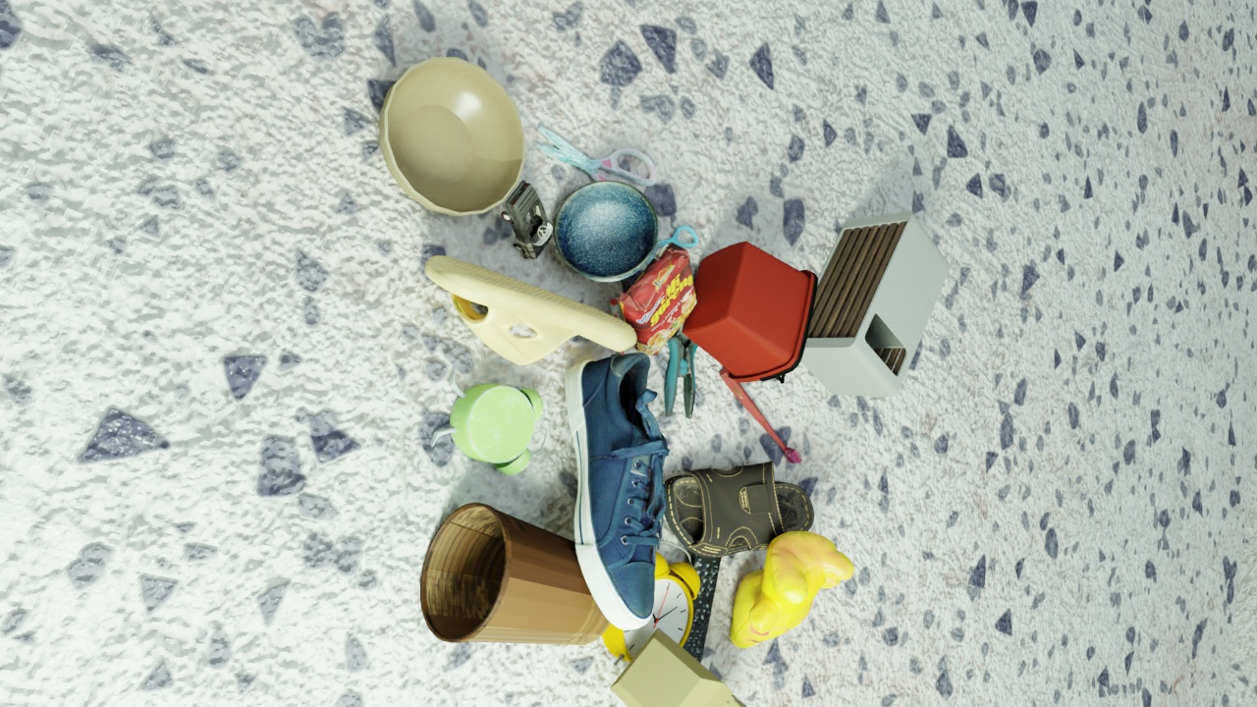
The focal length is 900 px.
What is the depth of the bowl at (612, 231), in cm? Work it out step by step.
Edges: (553, 231), (658, 231)
Real span ≈ 11.7 cm
Apparent span = 658 - 553 = 105 px
Distance from the camera = focal length × real span / apparent span = 900 × 11.7 / 105 = 100.3 cm
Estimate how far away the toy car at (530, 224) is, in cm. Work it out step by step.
Edges: (513, 190), (540, 253)
Real span ≈ 7.2 cm
Apparent span = √((540 - 513)² + (253 - 190)²) = 69 px
Distance from the camera = focal length × real span / apparent span = 900 × 7.2 / 69 = 93.9 cm
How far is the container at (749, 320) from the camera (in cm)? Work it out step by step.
Edges: (766, 252), (736, 380)
Real span ≈ 16.4 cm
Apparent span = √((766 - 736)² + (380 - 252)²) = 131 px
Distance from the camera = focal length × real span / apparent span = 900 × 16.4 / 131 = 112.7 cm
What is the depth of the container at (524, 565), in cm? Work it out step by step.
Edges: (425, 620), (606, 620)
Real span ≈ 18.5 cm
Apparent span = 606 - 425 = 181 px
Distance from the camera = focal length × real span / apparent span = 900 × 18.5 / 181 = 92.0 cm
